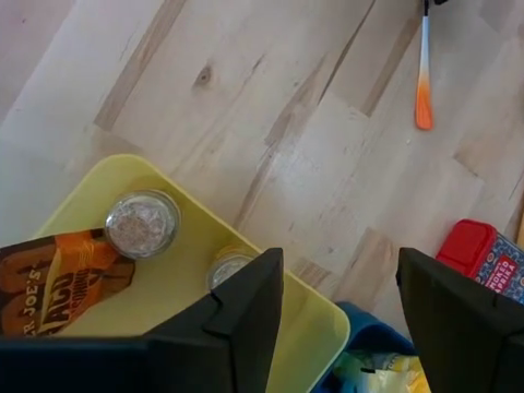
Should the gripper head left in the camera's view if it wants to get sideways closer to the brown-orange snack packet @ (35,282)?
Yes

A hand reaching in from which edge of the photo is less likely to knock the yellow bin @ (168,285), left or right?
Right

